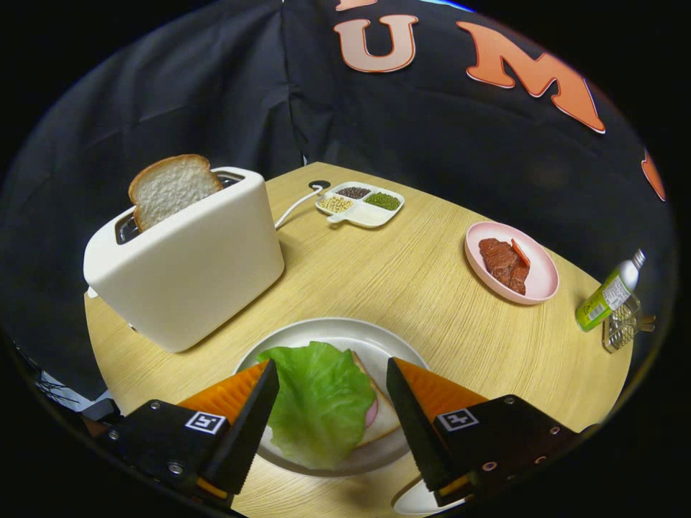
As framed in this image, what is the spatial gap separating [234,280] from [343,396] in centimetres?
17.7

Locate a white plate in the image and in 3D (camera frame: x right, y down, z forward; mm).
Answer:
(334, 334), at (-11, 94, 243)

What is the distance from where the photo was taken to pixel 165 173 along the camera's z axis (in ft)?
0.509

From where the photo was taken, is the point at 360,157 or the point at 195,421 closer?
the point at 195,421

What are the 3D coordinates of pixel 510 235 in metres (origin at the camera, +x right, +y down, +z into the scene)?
(0.330, -0.057, 0.387)

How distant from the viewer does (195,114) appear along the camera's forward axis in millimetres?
537

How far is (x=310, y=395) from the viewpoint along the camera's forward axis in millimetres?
174

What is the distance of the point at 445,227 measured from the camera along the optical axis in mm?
435

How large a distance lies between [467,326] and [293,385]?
0.731ft

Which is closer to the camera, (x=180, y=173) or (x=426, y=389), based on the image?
(x=426, y=389)

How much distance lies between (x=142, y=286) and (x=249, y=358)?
0.127m

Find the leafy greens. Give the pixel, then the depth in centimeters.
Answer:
(319,403), 16.7 centimeters

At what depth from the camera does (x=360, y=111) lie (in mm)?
674

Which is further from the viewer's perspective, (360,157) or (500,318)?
(360,157)

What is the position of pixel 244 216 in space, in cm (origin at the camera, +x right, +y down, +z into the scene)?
(-9.7, -4.9, 21.1)

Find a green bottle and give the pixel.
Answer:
(607, 293)

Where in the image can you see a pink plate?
(539,277)

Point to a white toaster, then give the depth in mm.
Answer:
[190,266], 182 mm

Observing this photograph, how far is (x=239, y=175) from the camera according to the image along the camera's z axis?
21.9cm

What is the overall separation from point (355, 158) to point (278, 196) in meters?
0.471

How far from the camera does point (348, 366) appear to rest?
0.655ft

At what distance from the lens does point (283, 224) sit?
16.74 inches

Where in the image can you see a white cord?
[292,207]
